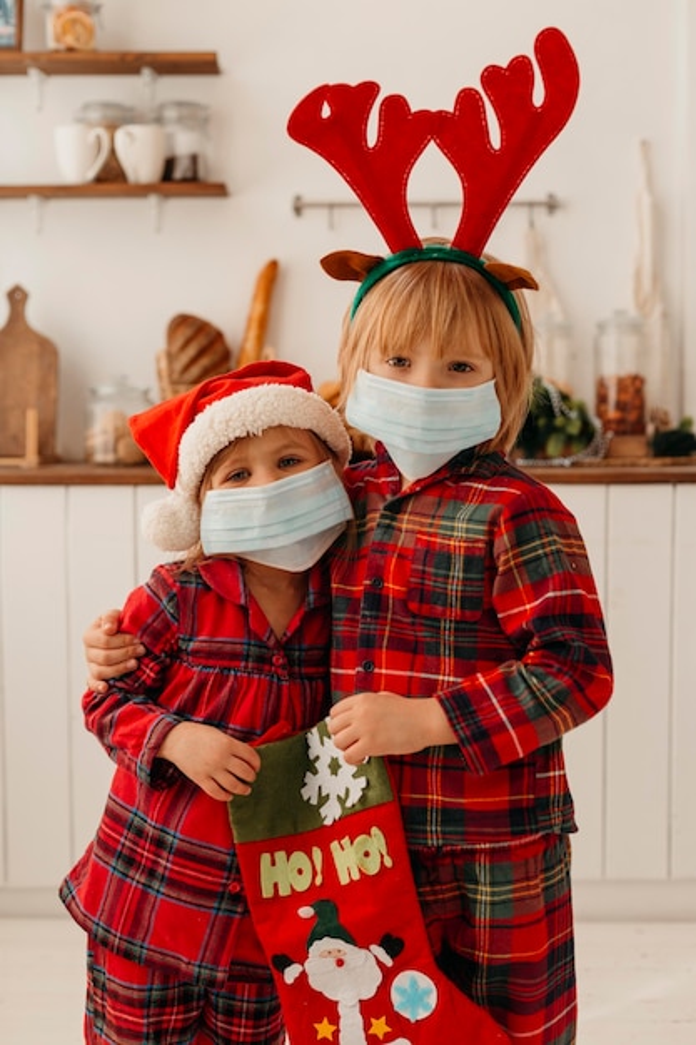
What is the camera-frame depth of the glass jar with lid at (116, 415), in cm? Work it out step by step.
Edges: (120, 378), (120, 464)
Real span across the view ≈ 18.8 cm
Span in the image = 464 − 378 = 86 px
Focal length ≈ 1260 px
Depth = focal length × real span / span in the image = 1260 × 18.8 / 86 = 275.4 cm
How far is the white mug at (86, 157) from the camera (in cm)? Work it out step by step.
Edges: (78, 123), (78, 184)
Real span across the view ≈ 13.3 cm
Span in the image = 184 − 123 = 61 px
Depth = focal length × real span / span in the image = 1260 × 13.3 / 61 = 274.7 cm
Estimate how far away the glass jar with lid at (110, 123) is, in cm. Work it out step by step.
Edges: (106, 100), (106, 181)
Real span across the view ≈ 17.6 cm
Span in the image = 181 − 100 = 81 px
Depth = focal length × real span / span in the image = 1260 × 17.6 / 81 = 273.8 cm
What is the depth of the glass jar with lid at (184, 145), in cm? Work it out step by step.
Edges: (184, 100), (184, 181)
Real span across the view ≈ 17.8 cm
Span in the image = 181 − 100 = 81 px
Depth = focal length × real span / span in the image = 1260 × 17.8 / 81 = 276.9 cm
